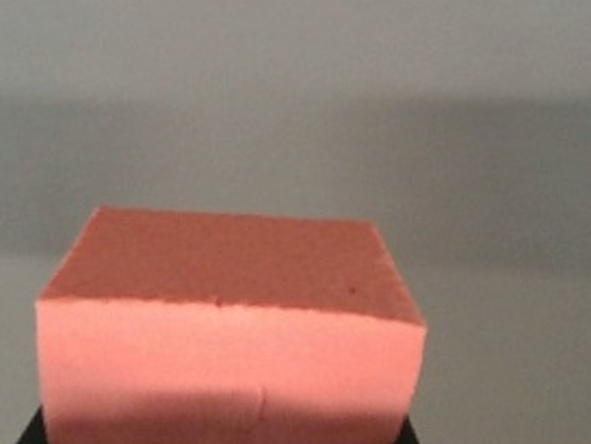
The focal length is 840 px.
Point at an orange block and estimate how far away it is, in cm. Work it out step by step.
Position in the image: (232, 358)
Endpoints: (48, 426), (399, 426)
Apparent size = 399 - 48 = 351 px
Actual size ~ 5.5 cm
Depth = focal length * actual size / apparent size = 840 * 5.5 / 351 = 13.2 cm
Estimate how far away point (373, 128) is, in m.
0.31
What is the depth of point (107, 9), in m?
0.31
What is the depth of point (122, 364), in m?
0.13
